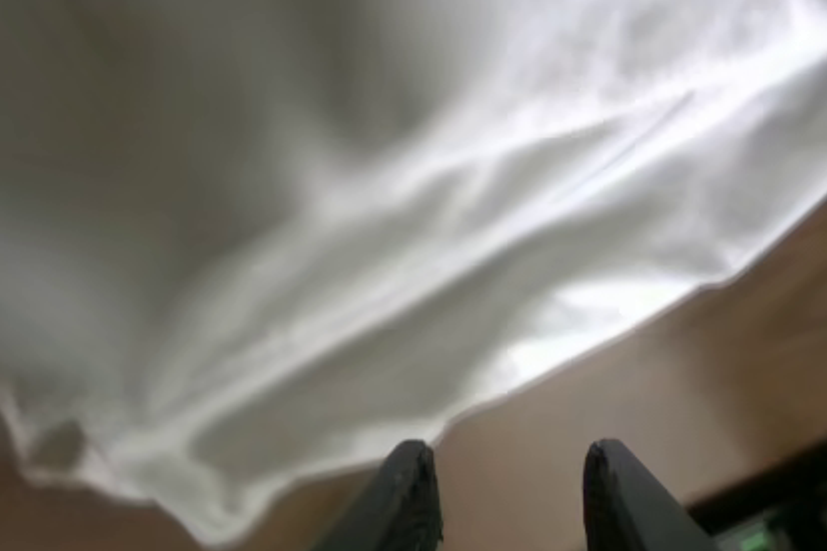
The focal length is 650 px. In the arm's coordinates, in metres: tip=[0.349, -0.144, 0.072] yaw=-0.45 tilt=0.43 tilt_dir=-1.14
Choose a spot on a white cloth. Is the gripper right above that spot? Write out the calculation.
White cloth: pixel (318, 152)
Where the gripper would land: (395, 169)
Offset right in the picture: about -0.016 m
Offset up in the picture: about 0.008 m
Picture right, in the arm's axes = (cos(yaw), sin(yaw)) = (cos(-0.45), sin(-0.45)) = (0.900, -0.435)
Picture up, in the arm's axes = (-sin(yaw), cos(yaw)) = (0.435, 0.900)
Move = offset right * picture right + offset up * picture up = -0.016 * (0.900, -0.435) + 0.008 * (0.435, 0.900) = (-0.011, 0.014) m
Target = tip + move = (0.349, -0.144) + (-0.011, 0.014) = (0.338, -0.130) m
Distance to move = sqrt((-0.011)^2 + 0.014^2) = 0.018 m
Lined up (within 0.02 m)? 0.018 < 0.02, so yes
